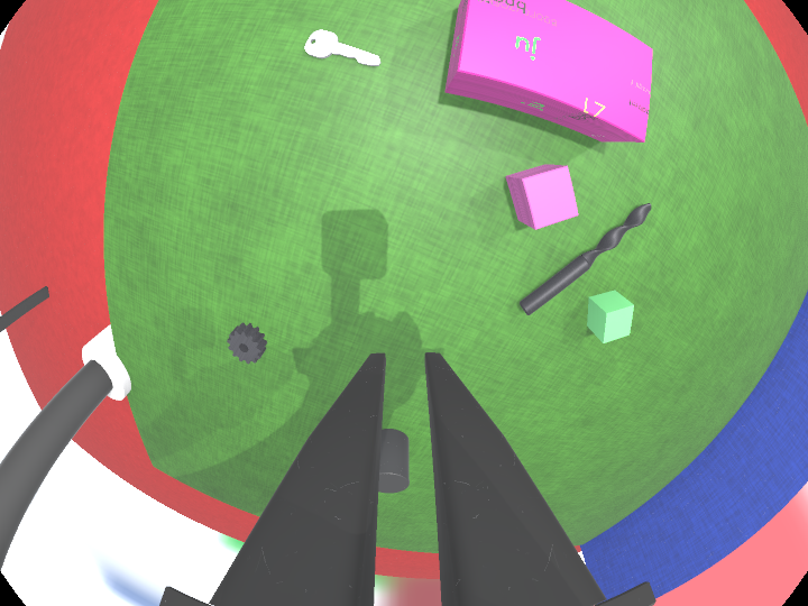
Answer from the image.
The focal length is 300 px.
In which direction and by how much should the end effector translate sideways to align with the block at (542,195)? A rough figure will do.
0.08 meters to the right
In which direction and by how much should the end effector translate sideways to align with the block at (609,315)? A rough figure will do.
0.16 meters to the right
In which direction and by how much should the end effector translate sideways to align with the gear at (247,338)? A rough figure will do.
0.12 meters to the left
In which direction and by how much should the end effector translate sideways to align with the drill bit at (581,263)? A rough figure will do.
0.13 meters to the right
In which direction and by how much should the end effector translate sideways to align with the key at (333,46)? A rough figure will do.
0.04 meters to the left
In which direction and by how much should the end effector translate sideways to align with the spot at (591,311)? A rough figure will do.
0.15 meters to the right
